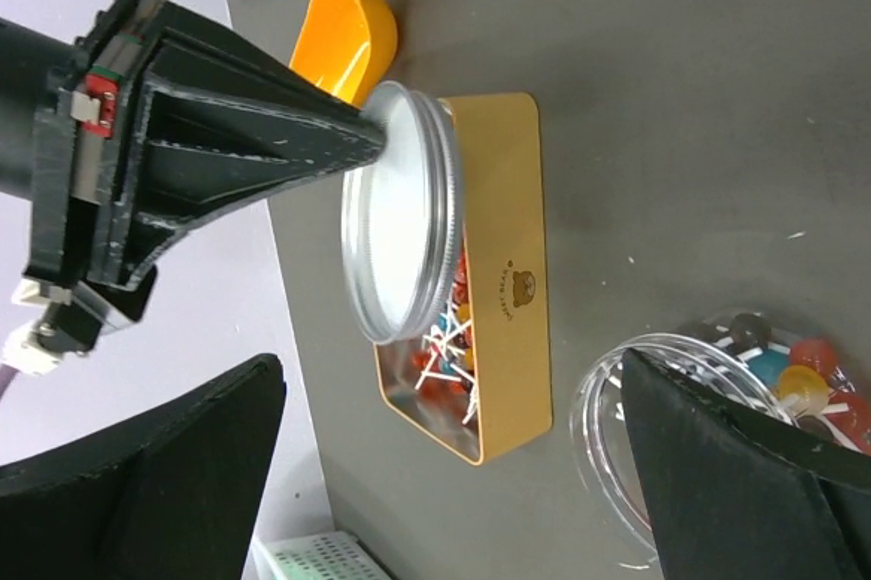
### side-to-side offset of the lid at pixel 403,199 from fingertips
Left 16 mm

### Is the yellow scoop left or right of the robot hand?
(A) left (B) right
A

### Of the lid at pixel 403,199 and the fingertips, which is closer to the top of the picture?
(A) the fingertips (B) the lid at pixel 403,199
B

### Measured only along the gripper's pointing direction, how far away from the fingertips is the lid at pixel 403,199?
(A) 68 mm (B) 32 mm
A

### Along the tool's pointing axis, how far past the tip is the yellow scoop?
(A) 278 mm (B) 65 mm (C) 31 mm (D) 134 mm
A

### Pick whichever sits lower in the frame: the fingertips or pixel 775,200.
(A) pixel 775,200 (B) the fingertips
B

